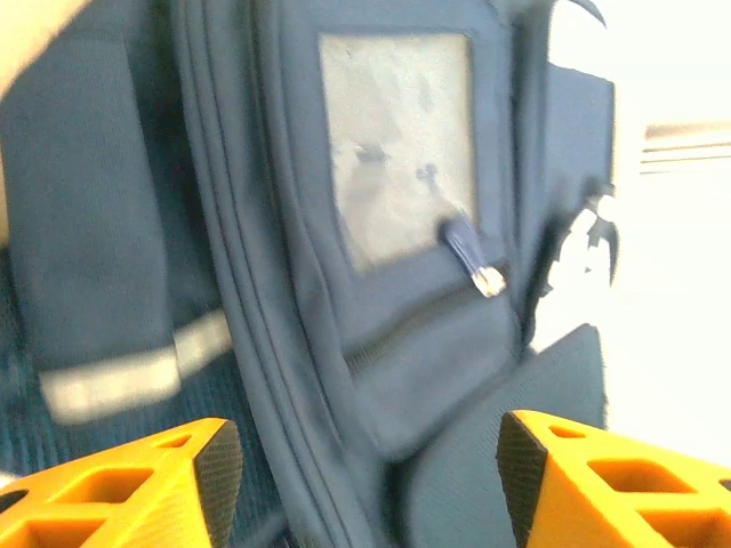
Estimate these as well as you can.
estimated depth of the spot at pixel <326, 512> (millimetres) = 140
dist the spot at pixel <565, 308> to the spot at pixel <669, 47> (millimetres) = 574
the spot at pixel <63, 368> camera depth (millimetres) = 112
